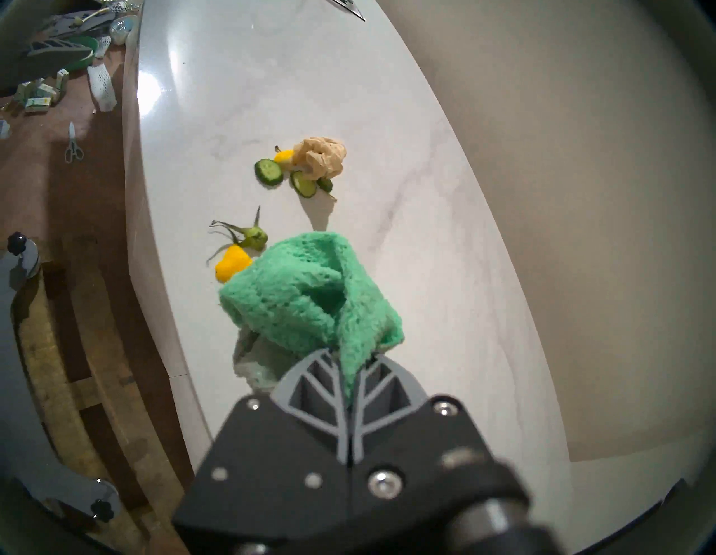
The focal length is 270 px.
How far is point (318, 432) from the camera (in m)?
0.064
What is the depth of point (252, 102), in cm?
26.4
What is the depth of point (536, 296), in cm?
88.8
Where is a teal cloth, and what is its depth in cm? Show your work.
Pixel: (310, 287)
Endpoints: (260, 255), (376, 353)
Span in pixels = √((376 − 260)² + (353 − 255)²) = 152 px
Real span ≈ 6.1 cm
Depth = focal length × real span ÷ span in pixels = 270 × 6.1 ÷ 152 = 10.8 cm
